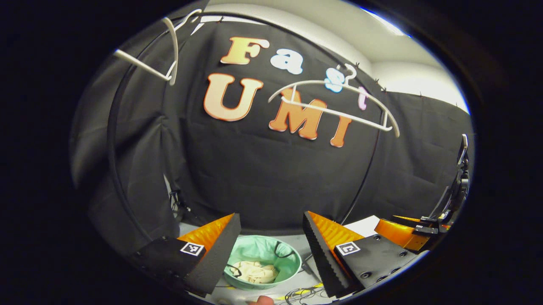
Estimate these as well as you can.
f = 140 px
Compute the depth of the surface at (315, 117) in camera coordinates. Answer: 0.801 m
Checking: how far is the surface at (214, 156) from my camera right now? Answer: 0.781 m
Please determine whether the surface at (356, 134) is closer to the camera than the surface at (256, 116). Return a boolean. Answer: False
At what distance from the camera does the surface at (295, 98) appear? Answer: 0.764 m
Is the surface at (208, 67) or is the surface at (209, 217) the farther one from the camera? Answer: The surface at (209, 217)
Find the distance between the surface at (295, 98) and the surface at (209, 217). Answer: 1.238 m
